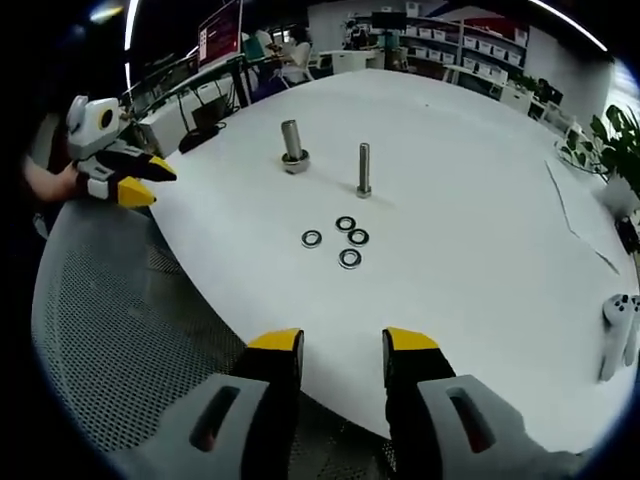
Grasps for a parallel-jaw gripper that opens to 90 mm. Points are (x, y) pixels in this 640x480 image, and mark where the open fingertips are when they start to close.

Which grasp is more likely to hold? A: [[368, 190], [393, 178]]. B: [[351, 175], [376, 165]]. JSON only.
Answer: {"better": "B", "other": "misses"}

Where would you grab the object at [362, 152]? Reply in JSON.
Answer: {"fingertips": [[352, 169], [375, 171]]}

